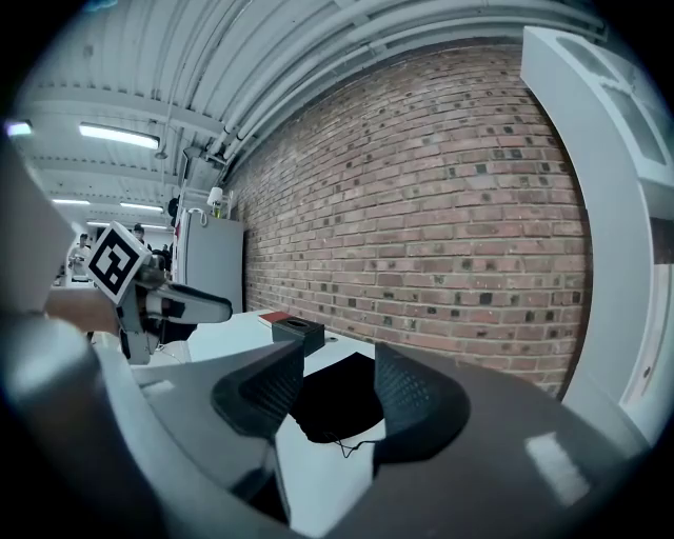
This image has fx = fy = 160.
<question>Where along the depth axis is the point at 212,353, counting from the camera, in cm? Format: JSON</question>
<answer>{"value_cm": 46.8}</answer>
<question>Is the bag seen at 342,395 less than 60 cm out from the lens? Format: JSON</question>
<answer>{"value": true}</answer>
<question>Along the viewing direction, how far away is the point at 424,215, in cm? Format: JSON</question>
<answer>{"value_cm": 54.5}</answer>
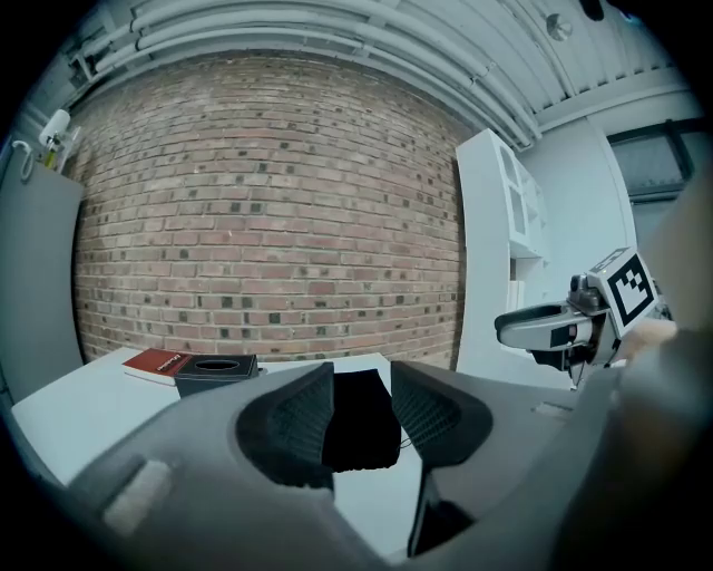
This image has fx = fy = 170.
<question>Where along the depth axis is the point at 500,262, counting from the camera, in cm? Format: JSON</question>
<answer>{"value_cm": 64.1}</answer>
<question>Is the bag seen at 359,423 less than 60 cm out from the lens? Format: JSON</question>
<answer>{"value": true}</answer>
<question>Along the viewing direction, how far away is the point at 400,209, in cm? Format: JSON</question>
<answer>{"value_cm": 74.3}</answer>
